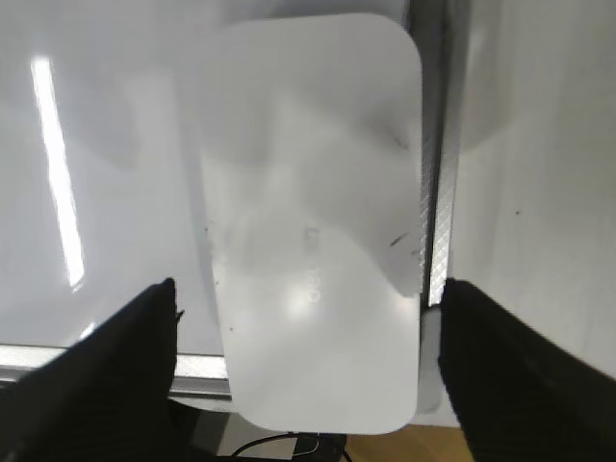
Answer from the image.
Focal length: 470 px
Input: Depth check: is the spot at pixel (471, 438) in front of the spot at pixel (275, 273) from the camera's point of view? Return JSON.
Output: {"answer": true}
Input: From this vantage point, how far off is the spot at pixel (550, 147)? Measure in millimeters. Return JSON.
Output: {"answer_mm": 161}
Input: If you measured straight from the spot at pixel (550, 147) to the spot at pixel (540, 132) with a ruler, what would you get? Measure in millimeters. Return JSON.
Output: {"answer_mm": 7}
Input: Estimate depth: the spot at pixel (428, 300). Measure in millimeters. Return JSON.
Output: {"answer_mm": 168}
Input: Quick one: depth of the spot at pixel (540, 132)? Measure in millimeters. Return JSON.
Output: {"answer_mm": 160}
Input: Distance, the spot at pixel (428, 300) to the spot at pixel (577, 108)? Measure in millimeters. Return JSON.
Output: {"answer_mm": 80}
Input: What's the distance from my viewpoint to the spot at pixel (577, 108)? Measure in millimeters. Return JSON.
Output: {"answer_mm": 156}
